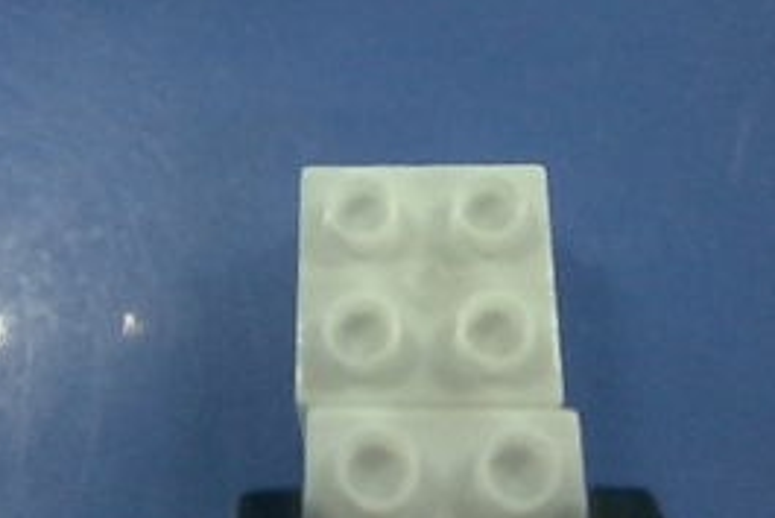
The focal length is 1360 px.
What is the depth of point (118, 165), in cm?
20.2
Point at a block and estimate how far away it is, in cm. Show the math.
Pixel: (428, 261)
Edges: (299, 285), (554, 285)
Apparent size = 554 - 299 = 255 px
Actual size ~ 3.2 cm
Depth = focal length * actual size / apparent size = 1360 * 3.2 / 255 = 17.1 cm
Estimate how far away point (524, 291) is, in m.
0.17
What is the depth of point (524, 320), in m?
0.17
